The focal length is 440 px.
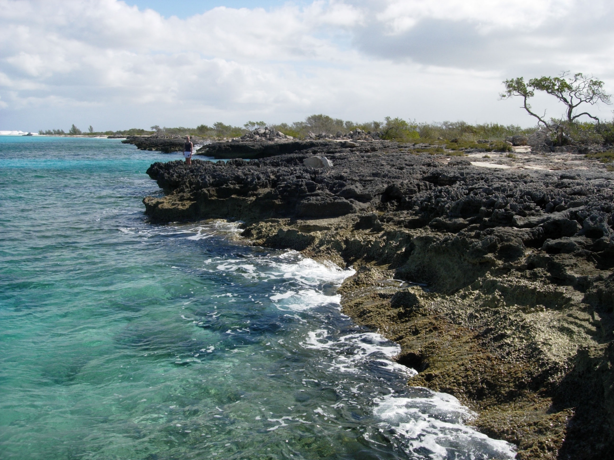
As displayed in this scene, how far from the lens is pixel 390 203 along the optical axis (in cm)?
1005

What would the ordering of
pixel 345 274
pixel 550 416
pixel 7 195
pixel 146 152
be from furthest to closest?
pixel 146 152 > pixel 7 195 > pixel 345 274 > pixel 550 416

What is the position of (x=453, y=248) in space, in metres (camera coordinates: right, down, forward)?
(2.15, 0.27, 6.40)

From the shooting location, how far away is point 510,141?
77.8ft

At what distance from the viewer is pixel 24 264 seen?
9078 millimetres

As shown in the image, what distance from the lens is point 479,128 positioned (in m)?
33.9

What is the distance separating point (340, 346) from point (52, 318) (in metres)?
4.43

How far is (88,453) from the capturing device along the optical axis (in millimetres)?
3742

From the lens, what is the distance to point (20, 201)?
56.7ft

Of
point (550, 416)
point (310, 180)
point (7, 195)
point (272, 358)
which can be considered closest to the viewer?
point (550, 416)

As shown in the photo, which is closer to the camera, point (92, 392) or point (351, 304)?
point (92, 392)

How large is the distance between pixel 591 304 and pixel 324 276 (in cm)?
416

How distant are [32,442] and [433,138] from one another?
3183cm

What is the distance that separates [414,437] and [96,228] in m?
11.2

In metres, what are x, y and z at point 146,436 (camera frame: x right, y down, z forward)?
(-1.42, 1.83, 3.86)

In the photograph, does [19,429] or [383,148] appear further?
[383,148]

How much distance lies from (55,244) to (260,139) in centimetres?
3113

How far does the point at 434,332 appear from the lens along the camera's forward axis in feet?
16.3

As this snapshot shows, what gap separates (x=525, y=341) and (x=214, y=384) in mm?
3155

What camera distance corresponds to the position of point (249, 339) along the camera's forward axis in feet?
18.4

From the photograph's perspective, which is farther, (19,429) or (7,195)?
(7,195)

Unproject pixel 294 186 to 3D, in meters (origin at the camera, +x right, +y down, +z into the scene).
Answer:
(-0.33, -1.12, 11.22)

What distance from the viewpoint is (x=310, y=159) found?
1642 centimetres
